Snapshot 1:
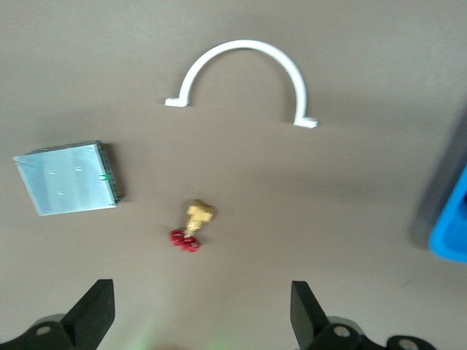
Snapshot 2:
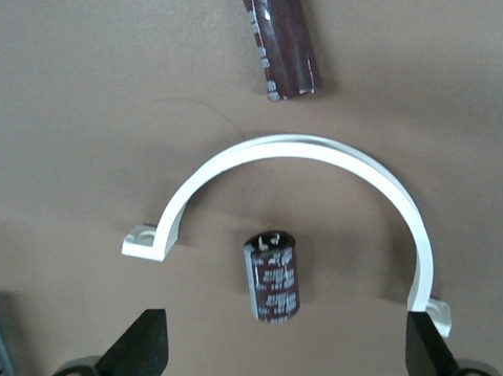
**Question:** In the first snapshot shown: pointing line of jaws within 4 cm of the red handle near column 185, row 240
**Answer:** No

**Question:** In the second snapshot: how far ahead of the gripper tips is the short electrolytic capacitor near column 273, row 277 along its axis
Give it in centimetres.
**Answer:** Approx. 6 cm

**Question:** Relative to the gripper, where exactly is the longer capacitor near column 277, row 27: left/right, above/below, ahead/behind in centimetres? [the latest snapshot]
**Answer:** Left: 1 cm, up: 13 cm and forward: 3 cm

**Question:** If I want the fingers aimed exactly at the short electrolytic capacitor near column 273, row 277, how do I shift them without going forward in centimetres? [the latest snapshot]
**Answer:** Left: 1 cm and up: 0 cm

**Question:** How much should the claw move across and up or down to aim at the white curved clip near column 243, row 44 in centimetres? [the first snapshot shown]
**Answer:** Right: 4 cm and up: 21 cm

